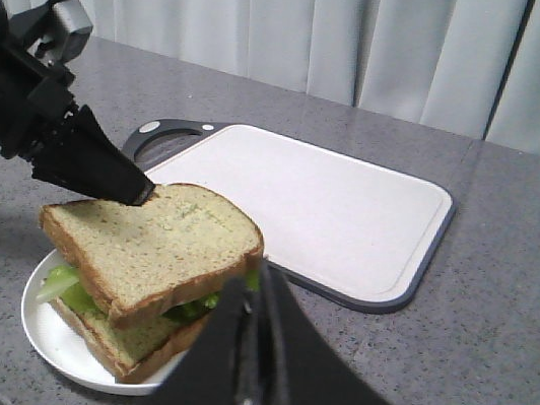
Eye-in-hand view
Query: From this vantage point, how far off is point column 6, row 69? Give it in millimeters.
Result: ~316 millimeters
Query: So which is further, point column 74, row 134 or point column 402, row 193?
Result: Point column 402, row 193
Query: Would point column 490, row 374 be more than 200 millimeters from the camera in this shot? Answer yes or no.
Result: Yes
